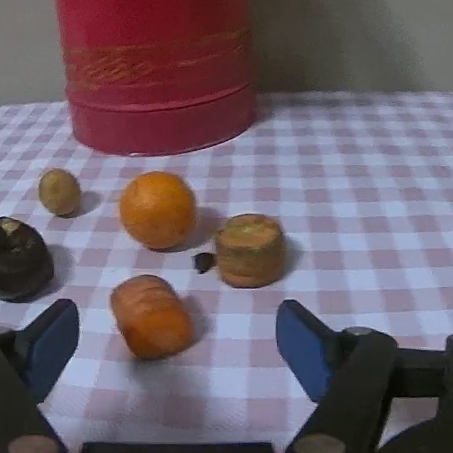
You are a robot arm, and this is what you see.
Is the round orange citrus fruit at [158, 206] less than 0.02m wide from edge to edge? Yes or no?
No
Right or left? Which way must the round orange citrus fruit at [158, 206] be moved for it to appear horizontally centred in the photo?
Right
